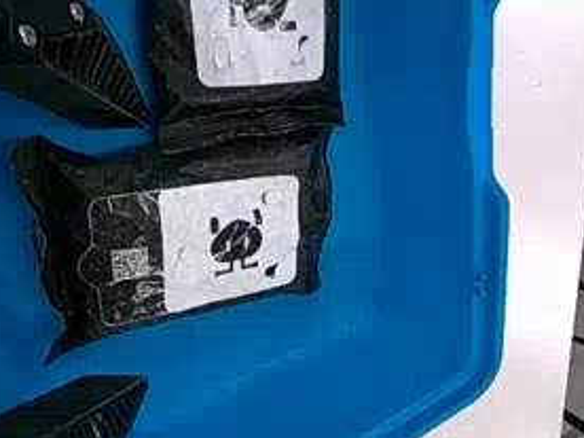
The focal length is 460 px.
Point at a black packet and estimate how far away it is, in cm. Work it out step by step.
Location: (183, 235)
Edges: (41, 250), (331, 200)
Apparent size = √((331 − 41)² + (250 − 200)²) = 294 px
True size ≈ 12.7 cm
Distance = focal length × true size ÷ apparent size = 460 × 12.7 ÷ 294 = 19.9 cm
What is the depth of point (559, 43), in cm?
30.3
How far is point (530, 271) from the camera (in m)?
0.374
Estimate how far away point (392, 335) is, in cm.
28.5
